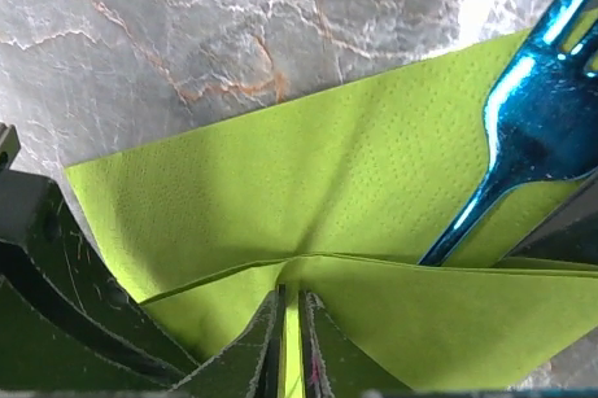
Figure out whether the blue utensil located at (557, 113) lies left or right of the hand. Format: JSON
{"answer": "right"}
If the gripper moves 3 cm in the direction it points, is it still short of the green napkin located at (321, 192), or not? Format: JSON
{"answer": false}
